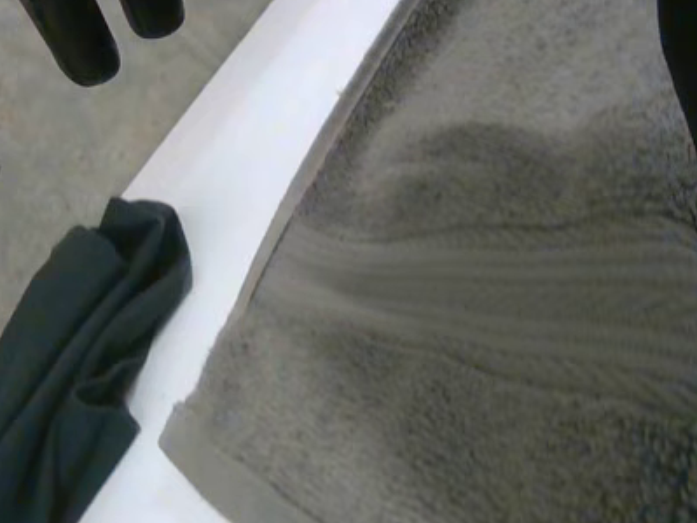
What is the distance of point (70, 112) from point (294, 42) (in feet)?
0.820

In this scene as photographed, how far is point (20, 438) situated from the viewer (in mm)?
299

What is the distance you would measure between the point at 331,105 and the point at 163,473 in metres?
0.206

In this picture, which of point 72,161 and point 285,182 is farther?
point 72,161

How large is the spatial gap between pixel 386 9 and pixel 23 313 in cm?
26.7

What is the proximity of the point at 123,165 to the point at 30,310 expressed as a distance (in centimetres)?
32.9

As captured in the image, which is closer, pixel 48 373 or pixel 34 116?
pixel 48 373

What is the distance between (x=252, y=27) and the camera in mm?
688

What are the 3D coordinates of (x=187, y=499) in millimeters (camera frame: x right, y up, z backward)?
(-57, -84, -248)

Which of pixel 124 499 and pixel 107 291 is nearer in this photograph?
pixel 124 499

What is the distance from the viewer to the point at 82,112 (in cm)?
63.8

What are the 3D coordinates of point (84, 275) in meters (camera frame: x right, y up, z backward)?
(-0.137, -0.007, -0.357)

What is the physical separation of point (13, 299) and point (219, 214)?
0.341 metres

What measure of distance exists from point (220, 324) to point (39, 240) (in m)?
0.404

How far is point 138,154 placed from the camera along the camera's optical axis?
2.196ft

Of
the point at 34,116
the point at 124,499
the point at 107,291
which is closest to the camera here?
the point at 124,499

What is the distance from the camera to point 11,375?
1.091ft

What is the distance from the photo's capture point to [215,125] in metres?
0.540

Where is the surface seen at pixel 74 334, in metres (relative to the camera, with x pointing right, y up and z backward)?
(-0.135, -0.036, -0.340)

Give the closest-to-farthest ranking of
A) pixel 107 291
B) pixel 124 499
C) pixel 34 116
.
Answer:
pixel 124 499
pixel 107 291
pixel 34 116

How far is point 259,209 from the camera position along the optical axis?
0.362 m

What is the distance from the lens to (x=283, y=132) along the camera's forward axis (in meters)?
0.404

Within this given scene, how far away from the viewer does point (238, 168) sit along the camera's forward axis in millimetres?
429
